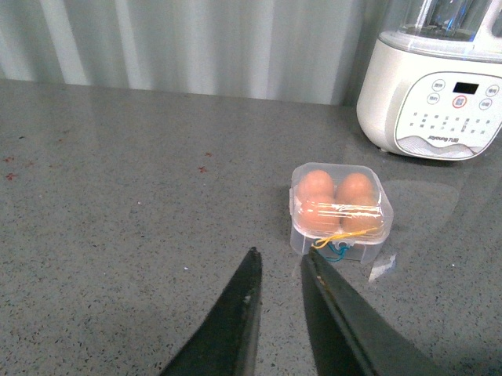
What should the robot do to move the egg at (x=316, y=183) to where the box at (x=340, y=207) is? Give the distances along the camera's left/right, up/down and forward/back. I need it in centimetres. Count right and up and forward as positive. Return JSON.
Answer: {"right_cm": 1.8, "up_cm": -2.5, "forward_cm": -3.1}
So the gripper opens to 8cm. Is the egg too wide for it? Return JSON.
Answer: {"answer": false}
